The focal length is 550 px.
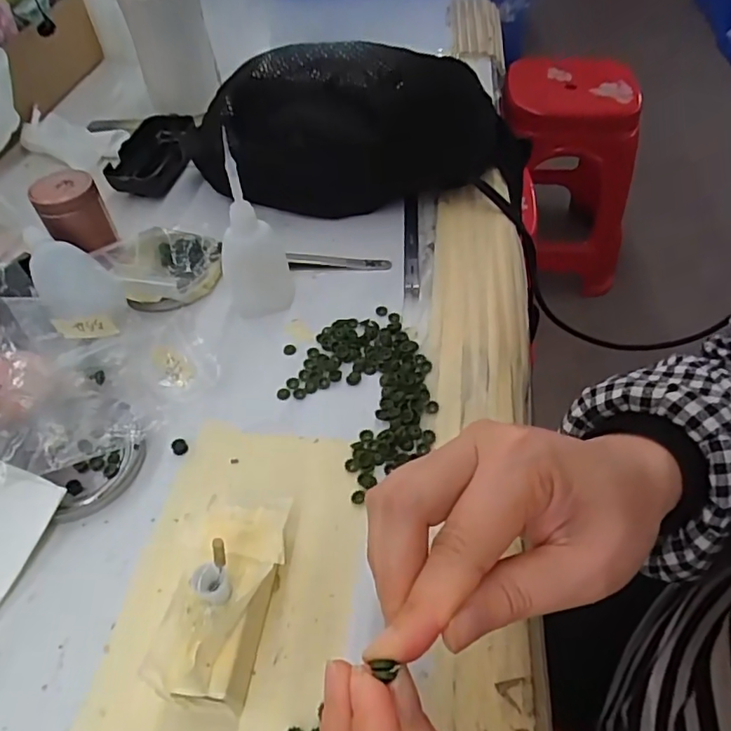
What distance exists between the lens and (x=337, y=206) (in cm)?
45.4

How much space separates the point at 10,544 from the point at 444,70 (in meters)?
0.413

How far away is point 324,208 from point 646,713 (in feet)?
1.310

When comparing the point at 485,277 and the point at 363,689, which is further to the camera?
the point at 485,277

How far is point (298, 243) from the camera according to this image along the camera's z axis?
0.430m

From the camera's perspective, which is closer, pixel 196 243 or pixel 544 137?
pixel 196 243

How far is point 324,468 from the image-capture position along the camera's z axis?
314 mm

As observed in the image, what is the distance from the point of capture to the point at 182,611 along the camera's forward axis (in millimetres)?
234

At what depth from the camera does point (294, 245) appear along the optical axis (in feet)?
1.403

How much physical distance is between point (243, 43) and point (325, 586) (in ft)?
3.405

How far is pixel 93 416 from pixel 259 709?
19.3 cm

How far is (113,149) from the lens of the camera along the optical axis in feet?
1.756

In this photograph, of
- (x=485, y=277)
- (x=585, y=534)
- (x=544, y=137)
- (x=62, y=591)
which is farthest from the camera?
(x=544, y=137)

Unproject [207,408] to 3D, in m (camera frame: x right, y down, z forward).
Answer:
(-0.097, 0.026, 0.337)

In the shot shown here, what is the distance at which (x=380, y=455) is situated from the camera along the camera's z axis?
0.314 meters

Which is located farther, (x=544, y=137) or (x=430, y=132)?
(x=544, y=137)

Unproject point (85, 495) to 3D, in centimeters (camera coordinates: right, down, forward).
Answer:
(-15.7, 7.3, 30.9)

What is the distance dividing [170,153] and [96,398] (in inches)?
11.66

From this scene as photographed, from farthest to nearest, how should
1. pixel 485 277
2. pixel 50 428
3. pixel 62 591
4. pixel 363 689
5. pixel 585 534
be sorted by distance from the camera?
pixel 485 277 > pixel 50 428 > pixel 62 591 > pixel 585 534 > pixel 363 689

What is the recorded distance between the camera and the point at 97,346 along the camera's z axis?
337 mm

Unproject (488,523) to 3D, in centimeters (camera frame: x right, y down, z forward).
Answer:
(4.0, 5.1, 17.9)

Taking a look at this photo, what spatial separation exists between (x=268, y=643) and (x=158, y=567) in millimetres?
70

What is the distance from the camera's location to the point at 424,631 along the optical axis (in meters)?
0.168
